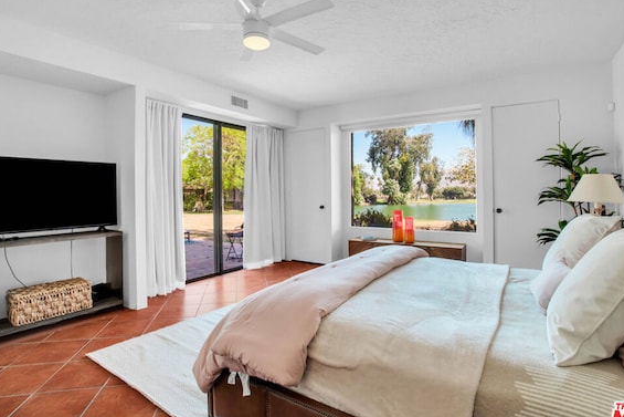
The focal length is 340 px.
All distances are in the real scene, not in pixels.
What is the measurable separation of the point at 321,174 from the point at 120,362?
388cm

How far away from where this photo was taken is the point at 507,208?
418cm

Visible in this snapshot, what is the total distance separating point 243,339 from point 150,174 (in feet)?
9.86

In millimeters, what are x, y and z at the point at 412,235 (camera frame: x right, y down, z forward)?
(1392, 365, 4772)

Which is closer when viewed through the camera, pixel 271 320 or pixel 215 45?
pixel 271 320

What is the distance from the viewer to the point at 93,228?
3.68 m

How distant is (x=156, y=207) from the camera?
159 inches

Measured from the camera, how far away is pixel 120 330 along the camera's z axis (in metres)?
2.99

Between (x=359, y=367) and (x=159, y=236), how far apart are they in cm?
338

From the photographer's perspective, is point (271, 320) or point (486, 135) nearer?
point (271, 320)

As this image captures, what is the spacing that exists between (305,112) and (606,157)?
398 cm

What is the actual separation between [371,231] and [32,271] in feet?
13.8

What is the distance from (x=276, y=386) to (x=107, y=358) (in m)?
1.65

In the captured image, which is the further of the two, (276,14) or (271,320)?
(276,14)

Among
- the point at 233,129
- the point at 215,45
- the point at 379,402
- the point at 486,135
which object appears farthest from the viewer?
the point at 233,129

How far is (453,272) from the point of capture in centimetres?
235

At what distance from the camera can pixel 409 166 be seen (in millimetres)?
5111

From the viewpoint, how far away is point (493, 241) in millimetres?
4249

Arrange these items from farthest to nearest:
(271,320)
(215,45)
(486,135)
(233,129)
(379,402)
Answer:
1. (233,129)
2. (486,135)
3. (215,45)
4. (271,320)
5. (379,402)

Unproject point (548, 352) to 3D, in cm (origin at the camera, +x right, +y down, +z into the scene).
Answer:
(80, 49, 118)

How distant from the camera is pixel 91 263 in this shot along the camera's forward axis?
12.3 ft

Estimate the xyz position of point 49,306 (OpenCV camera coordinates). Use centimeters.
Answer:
(-229, 86, 300)

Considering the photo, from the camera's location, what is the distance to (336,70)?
3822mm
